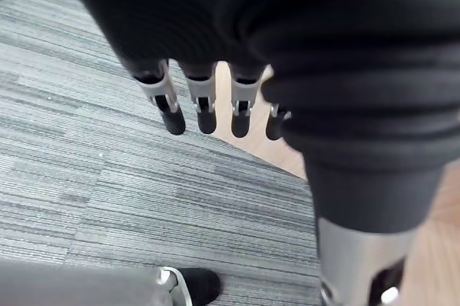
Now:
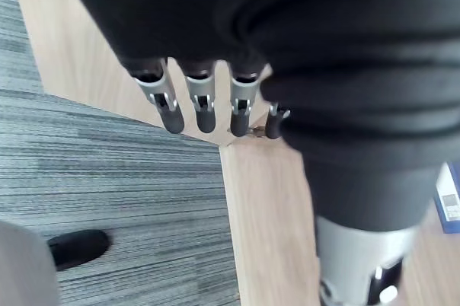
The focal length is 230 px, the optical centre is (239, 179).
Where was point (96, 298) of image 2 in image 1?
out of view
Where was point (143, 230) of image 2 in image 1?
[255, 285]
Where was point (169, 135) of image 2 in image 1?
[293, 183]
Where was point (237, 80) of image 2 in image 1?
on the gripper
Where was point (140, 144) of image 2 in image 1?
[264, 188]
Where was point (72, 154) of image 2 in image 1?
[205, 188]
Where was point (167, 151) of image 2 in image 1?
[289, 199]
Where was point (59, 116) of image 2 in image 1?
[203, 152]
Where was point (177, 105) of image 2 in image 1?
on the gripper
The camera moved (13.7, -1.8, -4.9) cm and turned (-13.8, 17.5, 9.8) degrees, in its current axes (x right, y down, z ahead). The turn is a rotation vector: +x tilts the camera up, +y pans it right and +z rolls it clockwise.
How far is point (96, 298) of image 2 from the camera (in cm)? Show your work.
Match in image 1: out of view, so can't triangulate
Depth by eye ≈ 47.0 cm
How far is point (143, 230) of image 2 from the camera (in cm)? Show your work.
Match in image 1: (255, 285)
Lens distortion: small
With the camera's turn undone = (255, 285) rotated by (13.8, -17.5, -9.8) degrees = (198, 226)
Disparity in x = 198 - 143 = 55 px
Pixels from centre = 198 - 239 = -41 px
Depth = (focal length * move right - pixels from centre * move ahead) / disparity = (230 * 13.7 - (-41) * (-4.9)) / 55 = (3151 - 200.9) / 55 = 2950.1 / 55 = 53.6 cm
